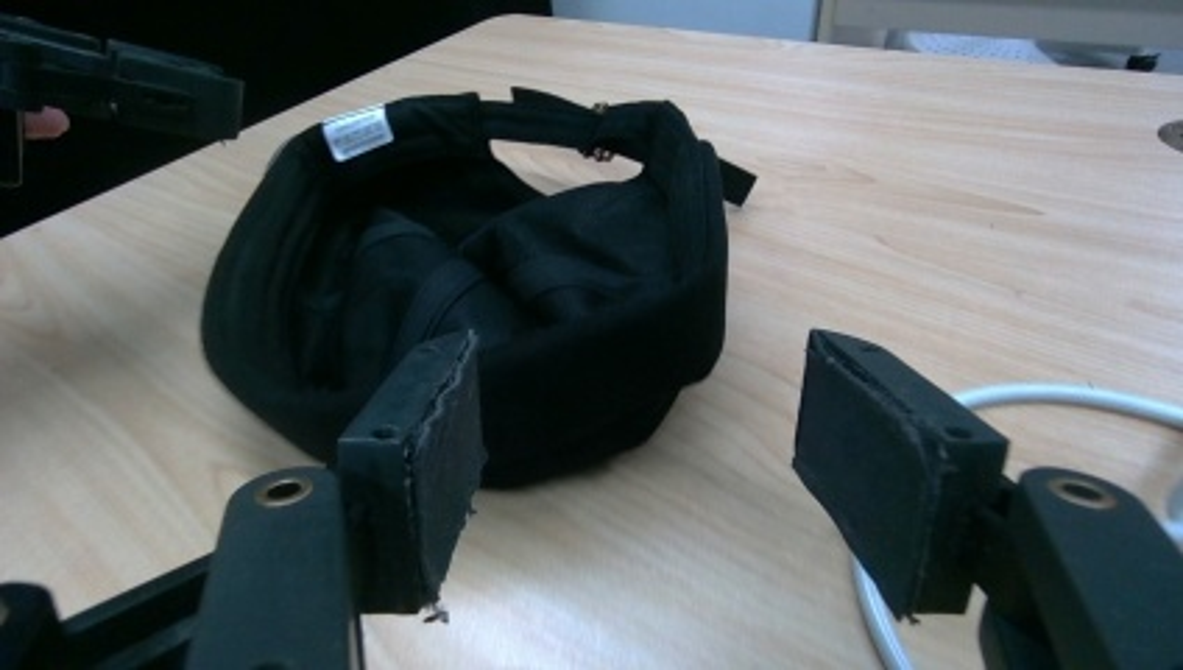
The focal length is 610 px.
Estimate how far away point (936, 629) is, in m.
0.147
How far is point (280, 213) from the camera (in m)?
0.249
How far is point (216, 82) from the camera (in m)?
0.228
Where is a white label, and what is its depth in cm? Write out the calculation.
Pixel: (358, 132)
Edges: (327, 142), (385, 123)
Size in the image = √((385 - 327)² + (142 - 123)²) = 61 px
True size ≈ 2.8 cm
Depth = focal length × true size / size in the image = 610 × 2.8 / 61 = 28.0 cm
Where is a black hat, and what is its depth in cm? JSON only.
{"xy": [400, 247], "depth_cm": 22.4}
